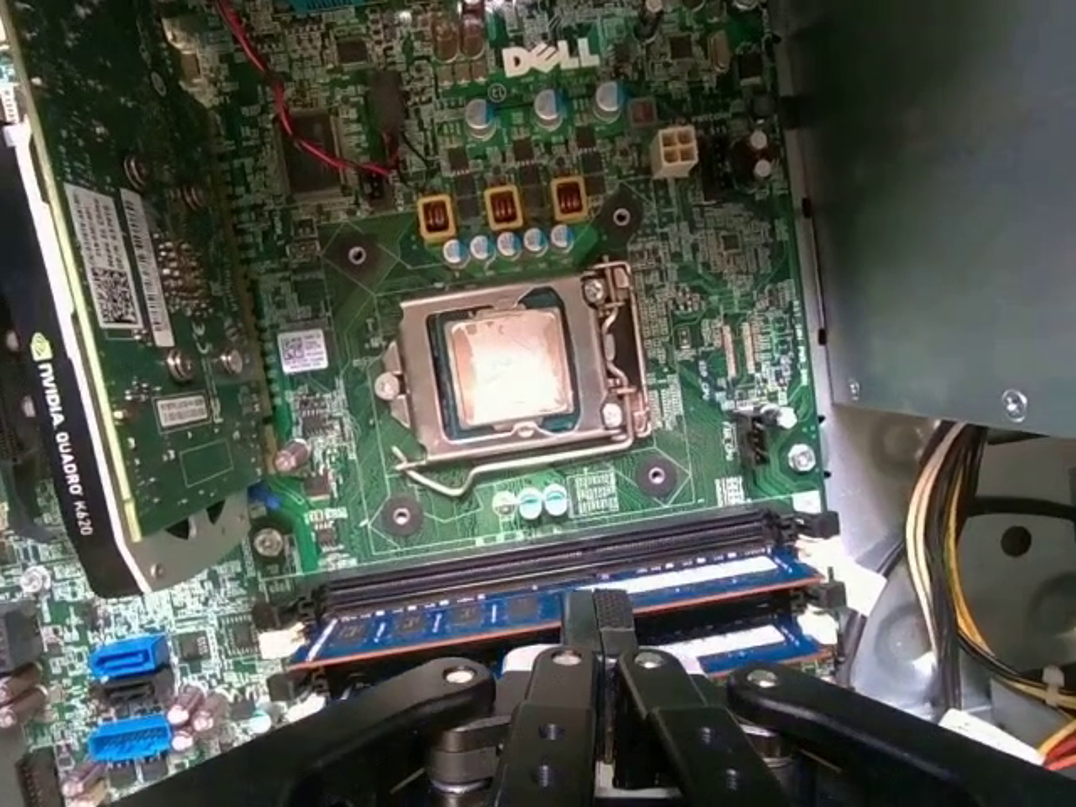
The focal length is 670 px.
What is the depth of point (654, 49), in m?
0.185
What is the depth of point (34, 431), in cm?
18.0
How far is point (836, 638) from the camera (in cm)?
19.8
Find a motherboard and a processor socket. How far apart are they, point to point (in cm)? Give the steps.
Motherboard: pixel (434, 276), depth ≈ 18.6 cm
Processor socket: pixel (525, 374), depth ≈ 18.6 cm
Offset in the image plane ≈ 3.7 cm
Depth offset = 18.6 − 18.6 = 0.0 cm
Total distance = √(offset in the image plane² + depth offset²) = √(3.7² + 0.0²) = 3.7 cm
